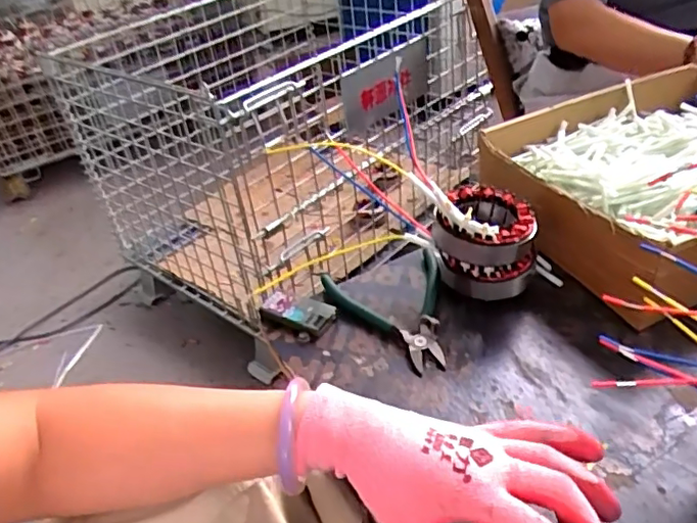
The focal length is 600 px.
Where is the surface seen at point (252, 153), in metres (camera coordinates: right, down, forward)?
(-0.163, -0.184, 1.018)

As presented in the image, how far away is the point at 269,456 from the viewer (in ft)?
1.178

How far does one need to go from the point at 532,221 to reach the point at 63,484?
0.401m

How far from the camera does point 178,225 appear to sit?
131.3 cm

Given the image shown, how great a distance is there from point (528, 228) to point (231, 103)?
570mm

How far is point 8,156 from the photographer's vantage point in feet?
6.286

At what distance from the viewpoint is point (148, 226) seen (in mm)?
1371

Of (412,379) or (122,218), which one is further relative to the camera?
(122,218)

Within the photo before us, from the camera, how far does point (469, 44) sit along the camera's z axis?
128.1cm

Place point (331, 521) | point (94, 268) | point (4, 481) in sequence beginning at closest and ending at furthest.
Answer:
point (4, 481), point (331, 521), point (94, 268)

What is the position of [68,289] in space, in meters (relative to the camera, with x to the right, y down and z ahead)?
(-0.780, 0.078, 1.665)

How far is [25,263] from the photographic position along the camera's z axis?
5.948 feet

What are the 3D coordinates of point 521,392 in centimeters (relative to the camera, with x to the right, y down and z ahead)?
(13.6, 10.3, 46.9)

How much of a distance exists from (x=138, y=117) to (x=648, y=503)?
1.091 metres

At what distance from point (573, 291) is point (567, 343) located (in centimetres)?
7.2

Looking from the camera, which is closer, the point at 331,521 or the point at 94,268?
the point at 331,521

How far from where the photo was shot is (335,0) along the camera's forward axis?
5.423 feet

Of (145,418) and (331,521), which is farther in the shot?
(331,521)

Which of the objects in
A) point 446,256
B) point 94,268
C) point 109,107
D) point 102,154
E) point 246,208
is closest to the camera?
point 446,256

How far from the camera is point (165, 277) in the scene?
140.0 cm

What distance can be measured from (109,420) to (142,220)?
1075mm

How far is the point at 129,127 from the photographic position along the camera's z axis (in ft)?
3.971

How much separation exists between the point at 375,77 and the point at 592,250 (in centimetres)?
71.1
